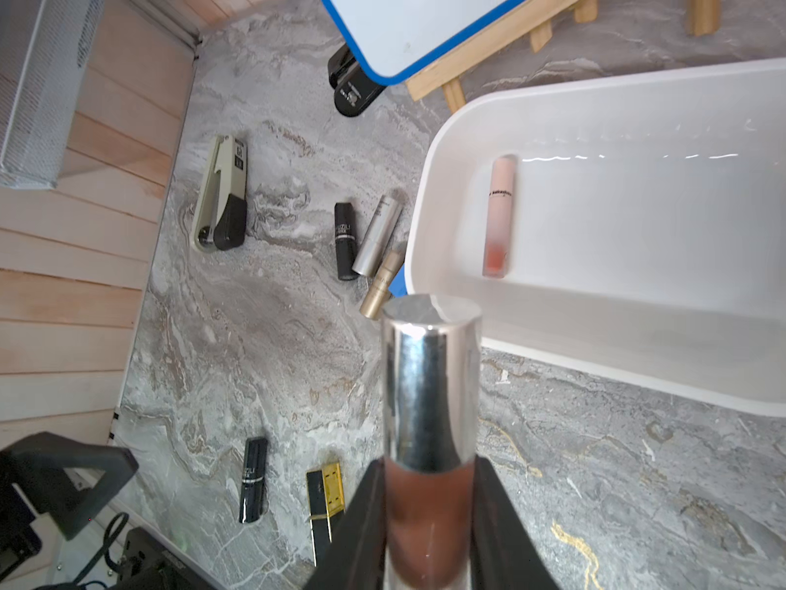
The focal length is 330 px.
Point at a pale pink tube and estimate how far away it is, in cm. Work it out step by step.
Pixel: (504, 166)
Endpoints: (494, 278), (503, 156)
Size in the image = sqrt((503 - 494)^2 + (278 - 156)^2) = 122 px
Actual size ≈ 9.3 cm
Depth = focal length * actual size / size in the image = 330 * 9.3 / 122 = 25.2 cm
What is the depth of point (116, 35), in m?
0.538
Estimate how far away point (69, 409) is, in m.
0.534
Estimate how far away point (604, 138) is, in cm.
24.5
